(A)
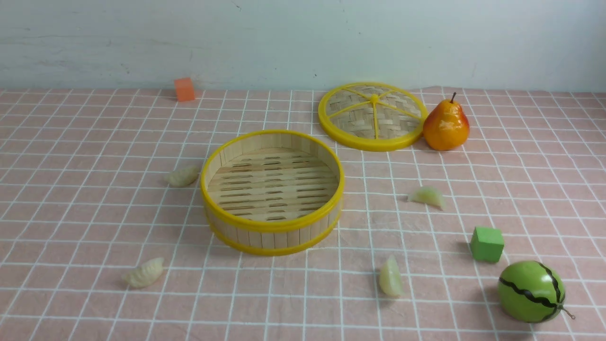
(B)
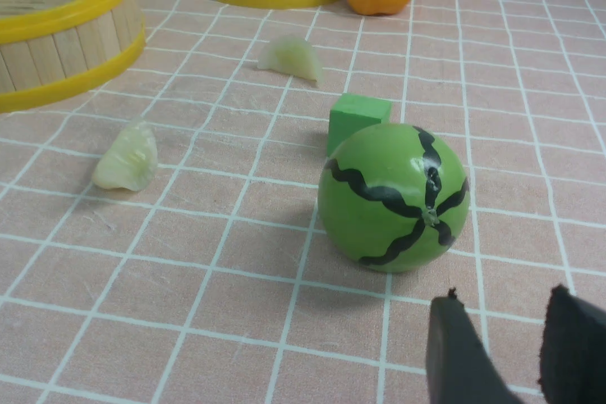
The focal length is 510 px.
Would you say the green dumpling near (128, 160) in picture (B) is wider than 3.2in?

No.

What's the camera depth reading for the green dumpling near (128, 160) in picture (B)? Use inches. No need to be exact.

13

